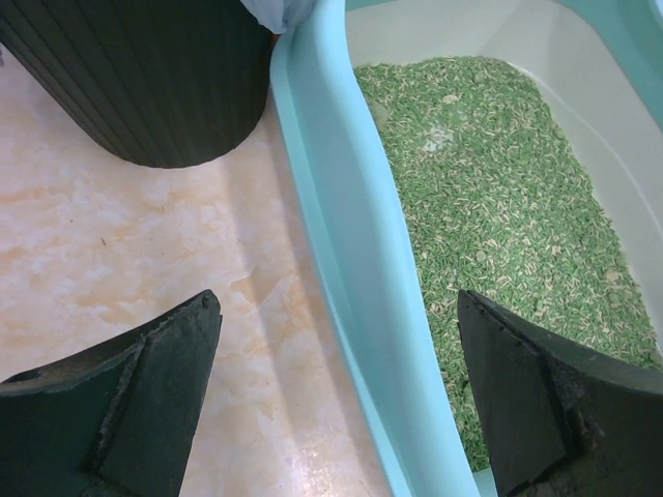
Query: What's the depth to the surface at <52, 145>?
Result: 14.4 inches
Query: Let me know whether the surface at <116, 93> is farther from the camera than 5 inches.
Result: Yes
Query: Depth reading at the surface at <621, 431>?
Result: 2.5 inches
